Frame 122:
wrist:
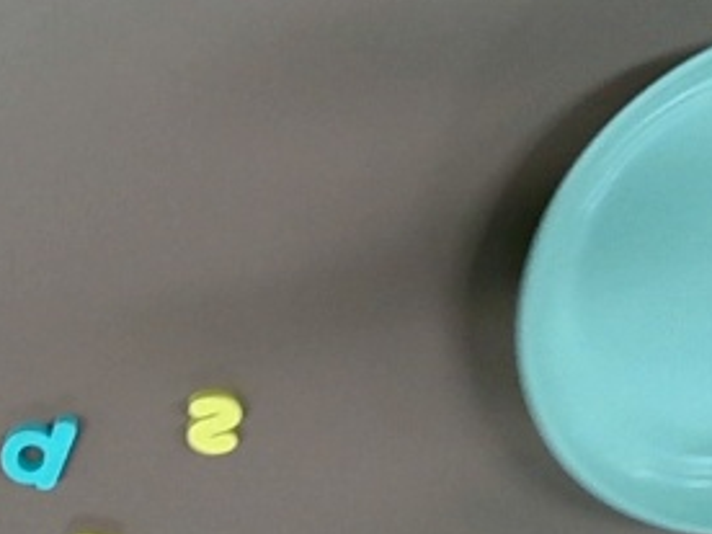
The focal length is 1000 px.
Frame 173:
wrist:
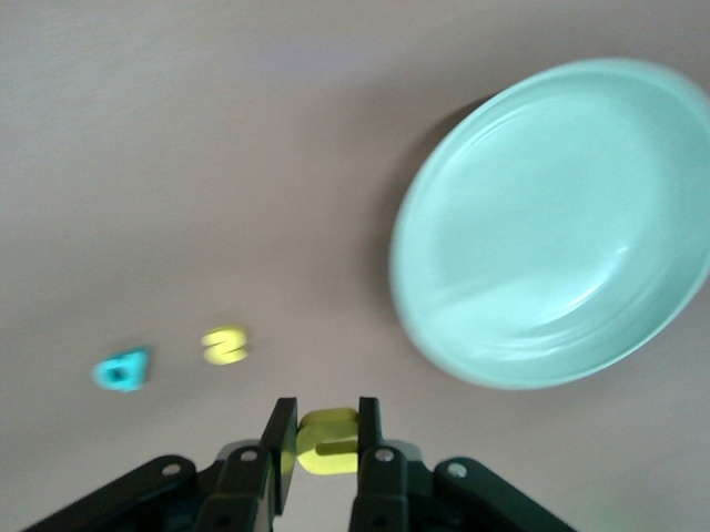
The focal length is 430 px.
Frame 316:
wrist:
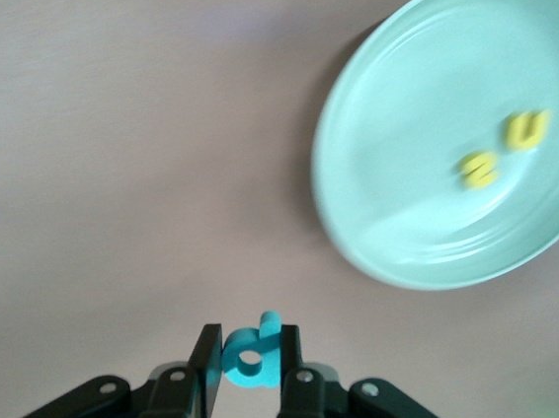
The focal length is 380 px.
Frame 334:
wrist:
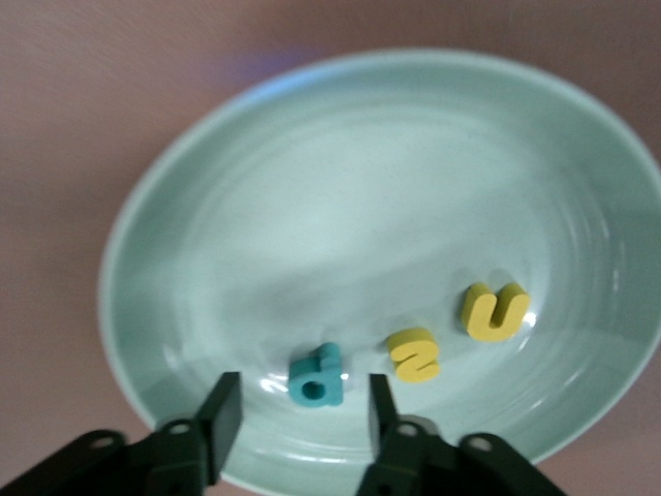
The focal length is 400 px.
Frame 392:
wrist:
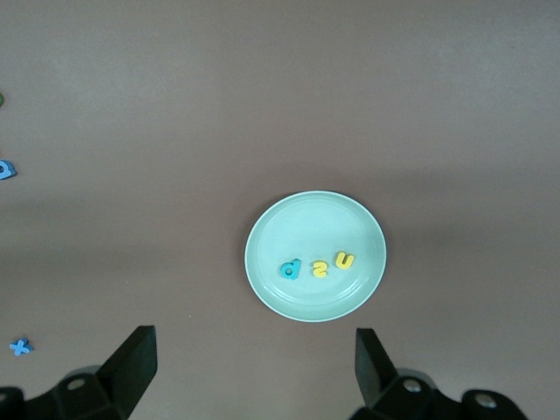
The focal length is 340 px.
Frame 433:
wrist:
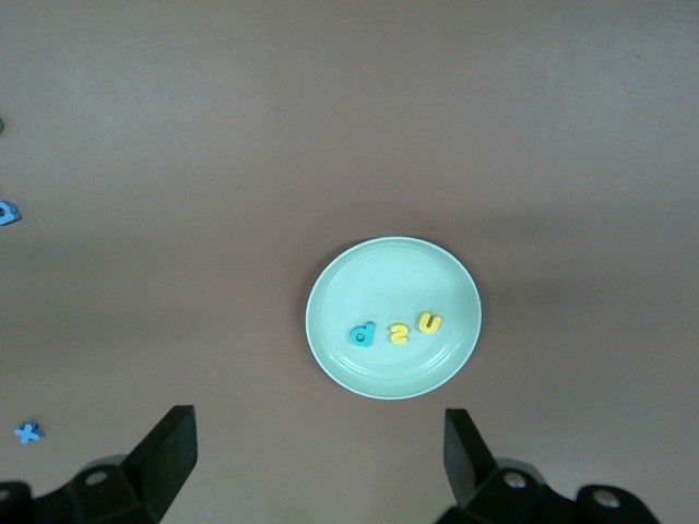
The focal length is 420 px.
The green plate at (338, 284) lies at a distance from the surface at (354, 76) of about 221 millimetres.
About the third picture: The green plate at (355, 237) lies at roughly 256 millimetres from the camera.
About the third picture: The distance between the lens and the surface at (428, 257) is 277 millimetres.
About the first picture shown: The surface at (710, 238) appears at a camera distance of 394 millimetres.
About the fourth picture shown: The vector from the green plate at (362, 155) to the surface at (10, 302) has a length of 150 millimetres.
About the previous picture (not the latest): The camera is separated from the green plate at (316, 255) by 497 millimetres.
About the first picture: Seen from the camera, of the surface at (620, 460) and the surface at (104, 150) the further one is the surface at (620, 460).
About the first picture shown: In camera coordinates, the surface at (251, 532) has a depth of 407 millimetres.
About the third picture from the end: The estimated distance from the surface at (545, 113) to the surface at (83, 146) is 143 millimetres.
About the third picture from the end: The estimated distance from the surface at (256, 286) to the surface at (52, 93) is 90 millimetres.
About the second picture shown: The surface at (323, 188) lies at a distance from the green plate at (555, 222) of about 143 millimetres.
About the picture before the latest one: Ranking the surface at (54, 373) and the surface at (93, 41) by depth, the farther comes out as the surface at (54, 373).
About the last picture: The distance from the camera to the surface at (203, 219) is 466 millimetres.
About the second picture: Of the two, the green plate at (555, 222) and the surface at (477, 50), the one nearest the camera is the surface at (477, 50).
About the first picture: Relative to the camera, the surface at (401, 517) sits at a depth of 416 millimetres.
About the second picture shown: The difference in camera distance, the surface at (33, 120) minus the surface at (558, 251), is -54 millimetres.
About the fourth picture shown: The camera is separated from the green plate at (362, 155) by 129 millimetres.
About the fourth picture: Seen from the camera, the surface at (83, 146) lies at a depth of 129 millimetres.
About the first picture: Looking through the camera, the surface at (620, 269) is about 390 millimetres away.
